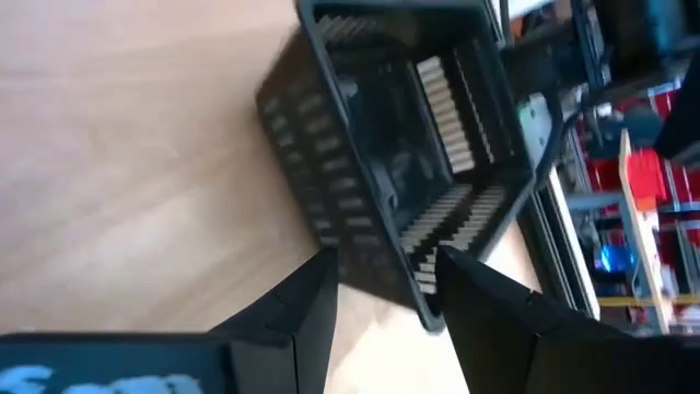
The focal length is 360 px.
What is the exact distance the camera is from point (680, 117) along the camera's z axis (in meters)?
0.162

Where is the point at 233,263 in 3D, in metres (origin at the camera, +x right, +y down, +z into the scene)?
(-0.044, 0.024, 0.131)

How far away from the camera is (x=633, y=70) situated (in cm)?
22.9

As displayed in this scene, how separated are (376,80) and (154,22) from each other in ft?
0.404

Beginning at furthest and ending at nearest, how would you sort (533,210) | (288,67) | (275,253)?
(533,210), (275,253), (288,67)

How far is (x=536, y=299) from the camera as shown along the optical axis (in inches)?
2.77

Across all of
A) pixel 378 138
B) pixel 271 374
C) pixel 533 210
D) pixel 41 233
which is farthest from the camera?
pixel 533 210

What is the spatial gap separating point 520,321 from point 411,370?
15.4 centimetres

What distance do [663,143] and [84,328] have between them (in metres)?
0.239

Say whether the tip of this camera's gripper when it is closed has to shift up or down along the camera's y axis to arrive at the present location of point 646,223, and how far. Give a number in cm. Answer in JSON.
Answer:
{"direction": "down", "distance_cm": 11.6}

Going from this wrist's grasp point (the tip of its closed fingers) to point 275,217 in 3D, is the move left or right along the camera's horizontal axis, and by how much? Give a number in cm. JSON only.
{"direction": "left", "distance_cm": 4.3}

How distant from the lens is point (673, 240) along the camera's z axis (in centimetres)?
274.3

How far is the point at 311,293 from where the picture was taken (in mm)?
72

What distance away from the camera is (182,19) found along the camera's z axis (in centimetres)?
13.3

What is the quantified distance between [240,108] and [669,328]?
262.8 cm

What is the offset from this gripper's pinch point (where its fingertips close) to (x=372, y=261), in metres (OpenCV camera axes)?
(-0.003, 0.005, 0.025)

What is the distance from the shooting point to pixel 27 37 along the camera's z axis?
0.099 m

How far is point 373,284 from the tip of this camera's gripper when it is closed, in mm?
34

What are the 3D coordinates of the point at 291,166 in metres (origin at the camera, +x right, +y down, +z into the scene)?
(-0.025, -0.013, 0.148)

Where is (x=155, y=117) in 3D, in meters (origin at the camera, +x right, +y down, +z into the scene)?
(-0.067, -0.027, 0.120)

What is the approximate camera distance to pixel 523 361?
61 mm

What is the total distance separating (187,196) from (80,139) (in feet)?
0.113

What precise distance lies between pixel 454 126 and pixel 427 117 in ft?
0.066

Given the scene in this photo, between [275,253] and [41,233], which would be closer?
[41,233]

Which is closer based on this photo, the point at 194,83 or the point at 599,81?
the point at 194,83

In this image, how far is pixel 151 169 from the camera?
0.116 metres

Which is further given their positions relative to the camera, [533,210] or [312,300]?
[533,210]
